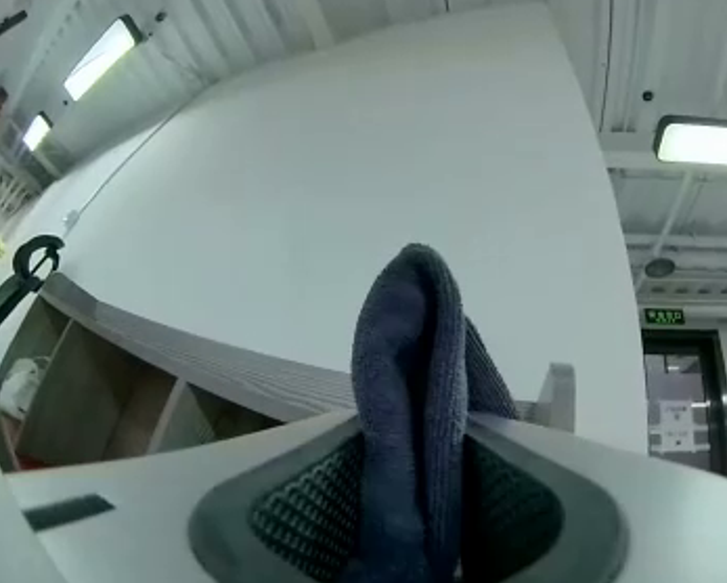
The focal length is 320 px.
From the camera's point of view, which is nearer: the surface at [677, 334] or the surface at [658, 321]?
the surface at [658, 321]
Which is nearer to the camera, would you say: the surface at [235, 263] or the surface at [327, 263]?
the surface at [327, 263]
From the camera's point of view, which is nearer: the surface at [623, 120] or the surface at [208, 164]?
the surface at [208, 164]
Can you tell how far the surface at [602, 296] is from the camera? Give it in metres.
around 0.258 m
